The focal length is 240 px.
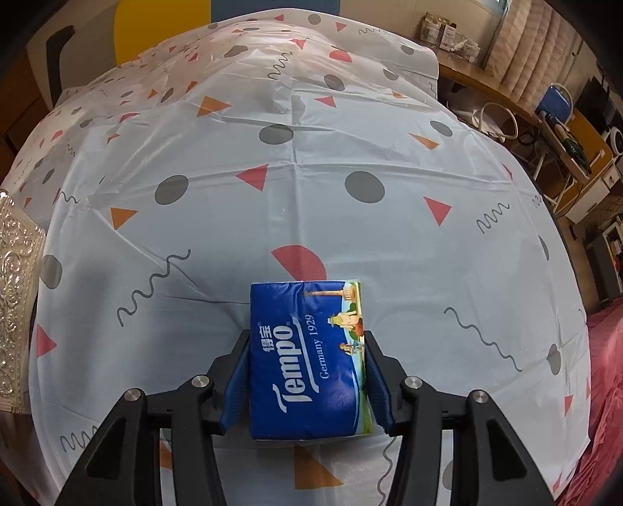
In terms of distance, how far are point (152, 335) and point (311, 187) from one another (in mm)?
145

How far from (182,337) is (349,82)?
1.121 ft

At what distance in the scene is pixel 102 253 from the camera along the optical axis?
137 mm

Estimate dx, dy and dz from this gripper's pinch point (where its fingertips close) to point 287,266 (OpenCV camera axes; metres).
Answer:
(-0.012, -0.040, 0.011)

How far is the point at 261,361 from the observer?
94mm

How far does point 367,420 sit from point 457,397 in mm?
39

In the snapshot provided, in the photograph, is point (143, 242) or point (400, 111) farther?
point (400, 111)

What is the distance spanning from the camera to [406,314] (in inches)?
5.15

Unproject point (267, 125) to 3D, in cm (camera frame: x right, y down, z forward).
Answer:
(-3.6, -13.6, 19.2)

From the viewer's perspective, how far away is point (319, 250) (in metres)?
0.145

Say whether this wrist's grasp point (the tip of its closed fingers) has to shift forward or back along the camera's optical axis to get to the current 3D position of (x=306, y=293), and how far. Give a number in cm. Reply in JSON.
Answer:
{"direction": "back", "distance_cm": 2.2}

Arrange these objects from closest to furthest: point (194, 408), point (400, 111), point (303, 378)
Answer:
point (194, 408), point (303, 378), point (400, 111)

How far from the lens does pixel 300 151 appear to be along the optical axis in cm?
17.9

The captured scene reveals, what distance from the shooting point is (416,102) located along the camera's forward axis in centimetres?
24.4

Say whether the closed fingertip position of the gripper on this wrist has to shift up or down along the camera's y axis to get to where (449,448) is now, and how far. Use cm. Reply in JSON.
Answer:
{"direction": "down", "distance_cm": 7.2}

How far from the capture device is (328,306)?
0.105 meters

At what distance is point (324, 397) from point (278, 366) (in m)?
0.023

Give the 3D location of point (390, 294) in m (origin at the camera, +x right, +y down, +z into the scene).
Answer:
(0.050, 0.014, 0.136)

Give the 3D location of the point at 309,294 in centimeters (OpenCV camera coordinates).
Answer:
(0.2, 1.0, 10.7)

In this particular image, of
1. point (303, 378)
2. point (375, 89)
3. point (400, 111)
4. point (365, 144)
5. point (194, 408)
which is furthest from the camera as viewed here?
point (375, 89)

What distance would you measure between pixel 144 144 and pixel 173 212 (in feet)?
0.336

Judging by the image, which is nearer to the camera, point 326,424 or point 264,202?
point 326,424

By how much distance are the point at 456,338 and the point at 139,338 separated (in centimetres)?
19.7

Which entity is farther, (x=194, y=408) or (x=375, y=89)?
(x=375, y=89)

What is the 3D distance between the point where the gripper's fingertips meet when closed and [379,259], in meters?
0.064

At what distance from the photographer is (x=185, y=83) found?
0.228 m

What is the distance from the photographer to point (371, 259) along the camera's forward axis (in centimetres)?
14.4
